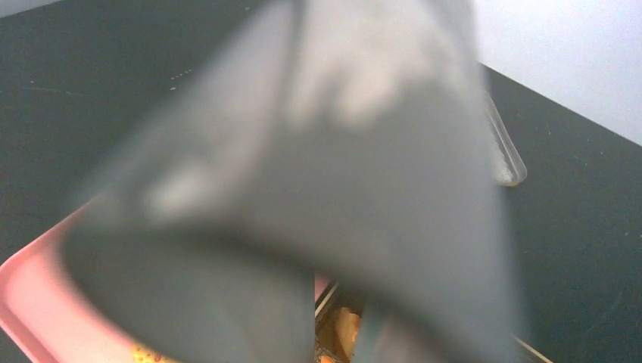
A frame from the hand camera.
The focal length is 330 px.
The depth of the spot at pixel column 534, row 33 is 19.8 in.
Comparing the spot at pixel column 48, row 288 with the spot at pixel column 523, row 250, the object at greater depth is the spot at pixel column 523, row 250.
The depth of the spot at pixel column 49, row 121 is 14.2 in.
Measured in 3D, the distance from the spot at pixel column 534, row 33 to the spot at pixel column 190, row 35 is 20.8 in.
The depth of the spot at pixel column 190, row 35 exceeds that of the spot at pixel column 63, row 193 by 6.7 in.
